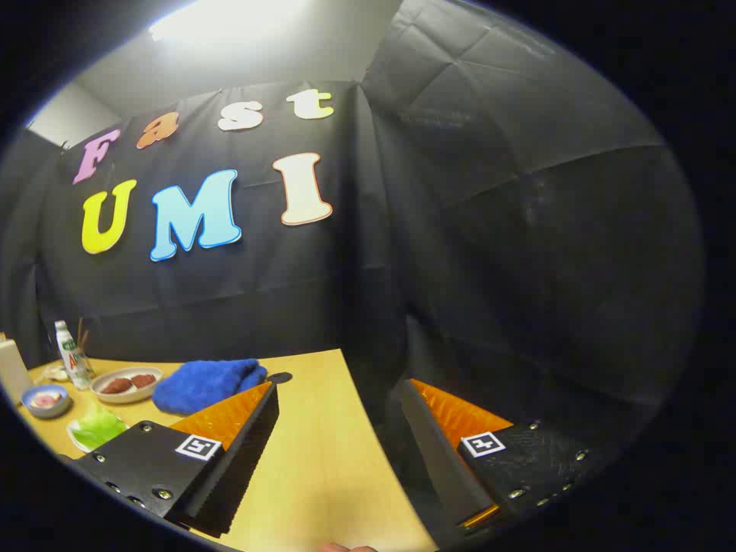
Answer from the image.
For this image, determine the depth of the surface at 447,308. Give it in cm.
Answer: The distance from the camera to the surface at 447,308 is 62.9 cm.
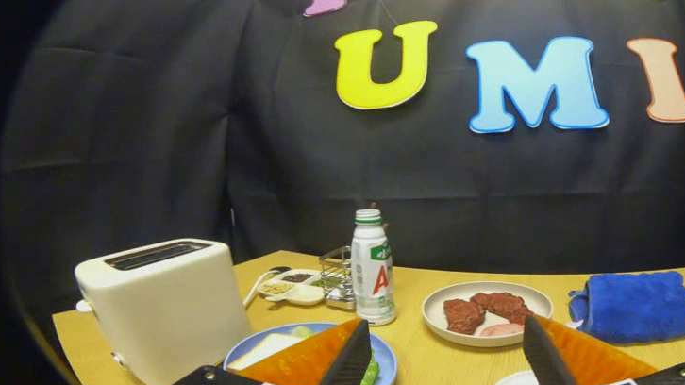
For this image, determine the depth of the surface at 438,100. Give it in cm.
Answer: The distance from the camera to the surface at 438,100 is 70.7 cm.
